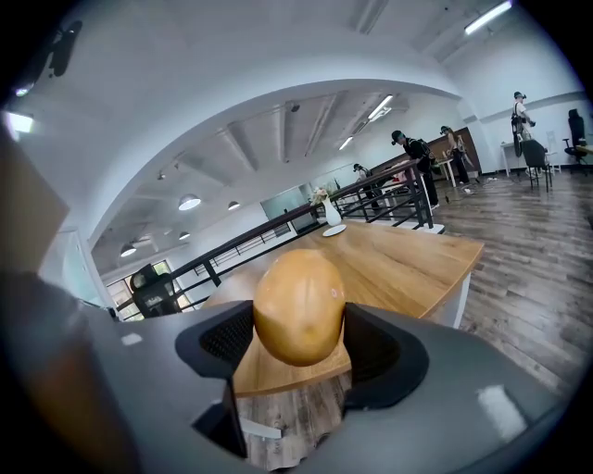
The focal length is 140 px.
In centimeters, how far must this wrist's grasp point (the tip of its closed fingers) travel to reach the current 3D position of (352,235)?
60.7

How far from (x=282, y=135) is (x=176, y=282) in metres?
8.30

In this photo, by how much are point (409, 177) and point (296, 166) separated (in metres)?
5.89

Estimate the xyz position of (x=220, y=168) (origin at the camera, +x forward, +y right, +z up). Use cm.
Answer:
(452.7, -284.6, 248.2)

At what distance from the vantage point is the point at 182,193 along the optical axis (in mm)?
4215

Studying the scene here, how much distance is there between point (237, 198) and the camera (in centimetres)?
633.3

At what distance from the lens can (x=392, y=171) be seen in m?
1.27

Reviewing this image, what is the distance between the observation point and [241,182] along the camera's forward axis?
623.0 centimetres

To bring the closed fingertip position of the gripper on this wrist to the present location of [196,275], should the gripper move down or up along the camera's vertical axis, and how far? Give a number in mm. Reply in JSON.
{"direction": "down", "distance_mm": 2030}

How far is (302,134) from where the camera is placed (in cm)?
456.5

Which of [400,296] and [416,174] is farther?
[416,174]

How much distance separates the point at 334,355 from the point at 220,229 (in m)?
7.36

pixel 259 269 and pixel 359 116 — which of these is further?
pixel 359 116

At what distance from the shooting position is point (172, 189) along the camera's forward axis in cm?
367.5

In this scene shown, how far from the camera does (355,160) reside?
6338mm

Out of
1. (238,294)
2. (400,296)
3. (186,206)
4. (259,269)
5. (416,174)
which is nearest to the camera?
(400,296)

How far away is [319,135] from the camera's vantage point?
465.5cm

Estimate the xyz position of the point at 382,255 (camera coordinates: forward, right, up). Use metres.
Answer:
(0.384, 0.254, -0.058)

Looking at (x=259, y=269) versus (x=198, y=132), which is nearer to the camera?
(x=259, y=269)

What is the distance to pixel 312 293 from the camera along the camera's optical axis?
8.7 centimetres

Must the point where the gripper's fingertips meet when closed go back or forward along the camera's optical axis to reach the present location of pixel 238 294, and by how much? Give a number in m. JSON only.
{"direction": "forward", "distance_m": 0.455}

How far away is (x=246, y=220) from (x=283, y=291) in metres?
7.06

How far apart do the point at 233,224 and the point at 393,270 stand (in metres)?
7.11

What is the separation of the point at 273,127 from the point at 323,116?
1.58 m

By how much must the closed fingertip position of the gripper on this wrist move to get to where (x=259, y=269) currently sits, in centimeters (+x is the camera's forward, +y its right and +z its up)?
(66.9, -21.1, -14.2)

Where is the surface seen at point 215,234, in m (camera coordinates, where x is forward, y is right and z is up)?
(6.405, -4.109, 0.060)

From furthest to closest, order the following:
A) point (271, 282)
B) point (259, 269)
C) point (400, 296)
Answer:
point (259, 269) > point (400, 296) > point (271, 282)
